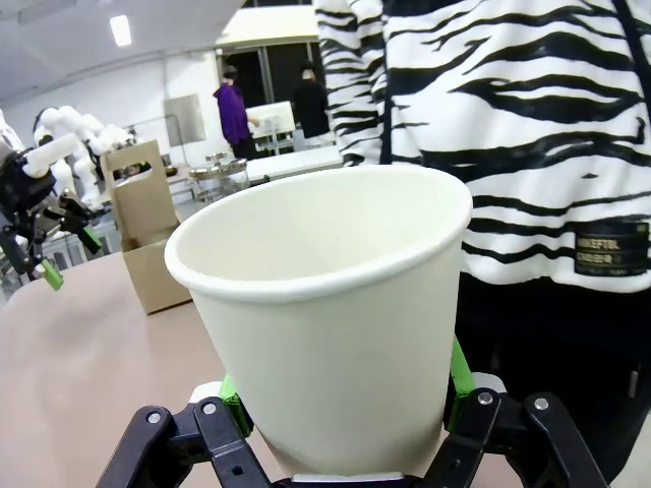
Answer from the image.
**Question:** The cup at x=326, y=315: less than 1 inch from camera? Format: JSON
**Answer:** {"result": false}

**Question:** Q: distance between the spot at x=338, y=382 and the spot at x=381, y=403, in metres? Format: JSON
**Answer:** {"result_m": 0.015}

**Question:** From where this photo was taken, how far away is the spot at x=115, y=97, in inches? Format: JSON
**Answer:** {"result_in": 203.6}

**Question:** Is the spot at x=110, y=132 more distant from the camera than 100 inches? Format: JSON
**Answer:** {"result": false}

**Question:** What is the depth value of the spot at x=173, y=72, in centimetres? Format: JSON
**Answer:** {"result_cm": 550.6}

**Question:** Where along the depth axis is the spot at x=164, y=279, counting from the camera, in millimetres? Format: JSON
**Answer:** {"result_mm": 467}

